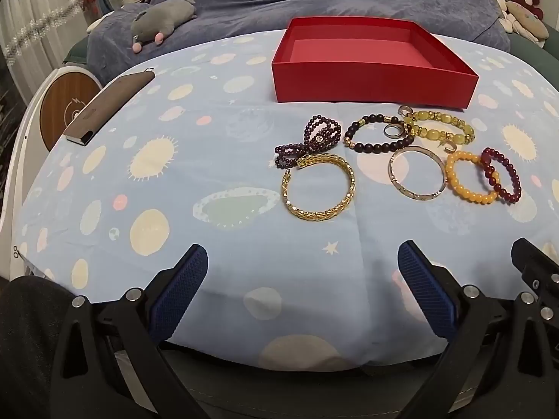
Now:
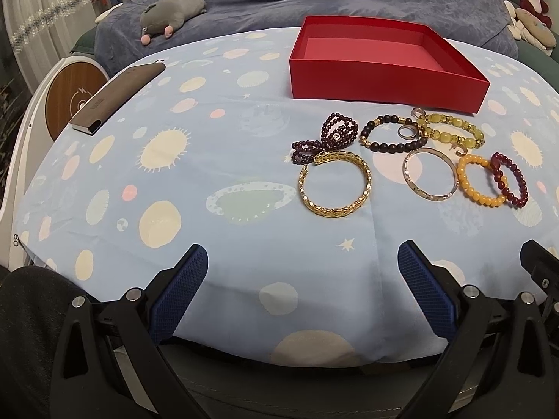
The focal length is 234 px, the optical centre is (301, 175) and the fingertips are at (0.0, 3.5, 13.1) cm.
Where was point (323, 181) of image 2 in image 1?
[306, 184]
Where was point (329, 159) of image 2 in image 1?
[312, 162]
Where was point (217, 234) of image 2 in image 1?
[206, 239]
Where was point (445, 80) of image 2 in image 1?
[433, 76]
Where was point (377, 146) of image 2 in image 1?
[361, 147]
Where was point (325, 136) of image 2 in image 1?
[308, 139]
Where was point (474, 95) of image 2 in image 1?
[464, 90]
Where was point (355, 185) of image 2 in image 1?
[339, 187]
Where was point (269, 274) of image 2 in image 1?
[255, 279]
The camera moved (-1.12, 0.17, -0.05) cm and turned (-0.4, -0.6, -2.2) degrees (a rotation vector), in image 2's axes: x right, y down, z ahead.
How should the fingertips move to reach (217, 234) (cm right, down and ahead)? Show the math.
Same point in image 1: (206, 239)
Lens distortion: too large to triangulate
Estimated depth ≈ 16.6 cm
Right of the camera ≈ -6.4 cm
Down from the camera ≈ 4.5 cm
Offset = (right, down, depth) - fingertips = (-6.4, 4.5, 16.6) - (0.0, 3.5, 13.1) = (-6.4, 1.0, 3.5) cm
Between the fingers? no
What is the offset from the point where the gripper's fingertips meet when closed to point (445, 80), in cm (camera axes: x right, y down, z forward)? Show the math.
Same point in image 1: (433, 76)
Lens distortion: too large to triangulate
Estimated depth ≈ 20.9 cm
Right of the camera ≈ 16.2 cm
Down from the camera ≈ -10.7 cm
Offset = (right, down, depth) - fingertips = (16.2, -10.7, 20.9) - (0.0, 3.5, 13.1) = (16.2, -14.2, 7.8) cm
Between the fingers? no
